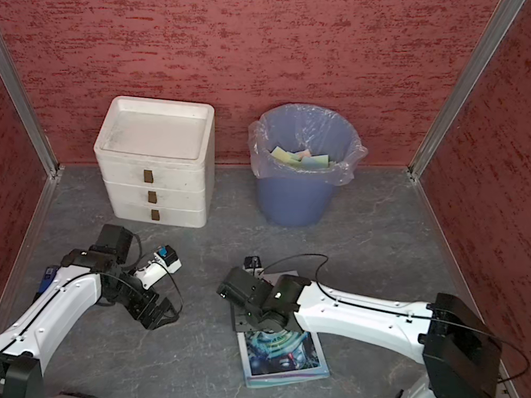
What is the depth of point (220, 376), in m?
0.83
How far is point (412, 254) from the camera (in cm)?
103.1
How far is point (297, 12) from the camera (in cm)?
88.2
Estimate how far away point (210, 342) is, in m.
0.88
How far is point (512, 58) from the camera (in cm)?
87.5
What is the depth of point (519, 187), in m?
0.85
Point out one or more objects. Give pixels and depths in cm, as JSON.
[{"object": "clear plastic bin liner", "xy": [294, 141], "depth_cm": 106.3}, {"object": "blue trash bin", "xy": [295, 197], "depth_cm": 98.3}]
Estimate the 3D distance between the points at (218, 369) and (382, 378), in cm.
35.8
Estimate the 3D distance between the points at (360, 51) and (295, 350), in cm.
74.4
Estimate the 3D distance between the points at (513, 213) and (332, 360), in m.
0.53
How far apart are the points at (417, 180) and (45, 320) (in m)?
1.21
